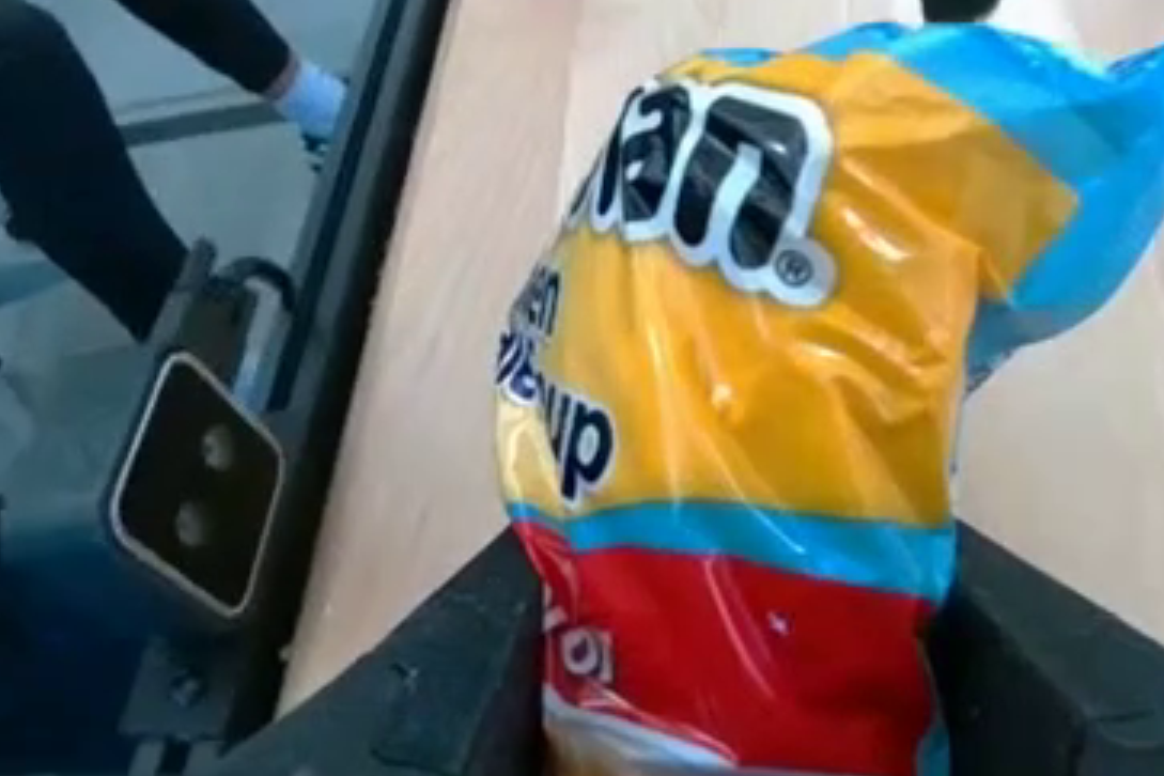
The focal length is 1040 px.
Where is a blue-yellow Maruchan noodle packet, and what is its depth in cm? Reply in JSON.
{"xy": [870, 203], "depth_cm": 8.0}
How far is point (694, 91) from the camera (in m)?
0.088
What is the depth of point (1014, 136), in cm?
8.1
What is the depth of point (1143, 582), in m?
0.183
